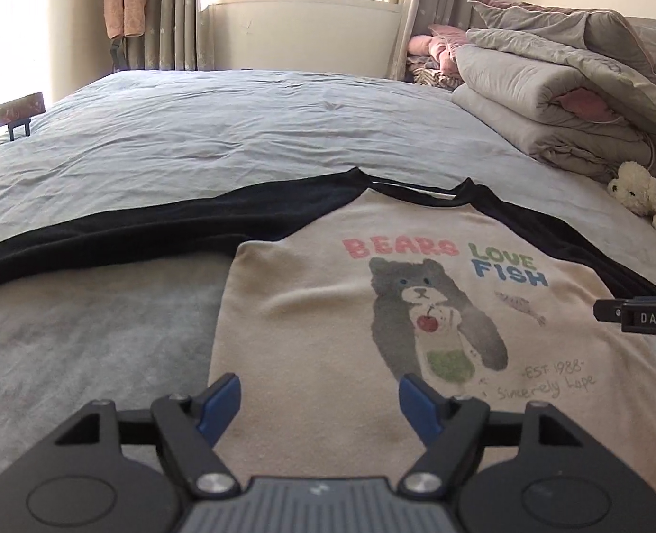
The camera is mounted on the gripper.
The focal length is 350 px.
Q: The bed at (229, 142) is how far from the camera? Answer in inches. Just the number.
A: 20.3
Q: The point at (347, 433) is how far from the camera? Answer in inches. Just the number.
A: 6.6
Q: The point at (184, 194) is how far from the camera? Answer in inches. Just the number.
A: 14.5
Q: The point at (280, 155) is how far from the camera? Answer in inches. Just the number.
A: 18.8
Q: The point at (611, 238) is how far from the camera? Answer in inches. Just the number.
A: 16.6
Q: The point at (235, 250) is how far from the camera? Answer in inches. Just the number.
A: 10.9
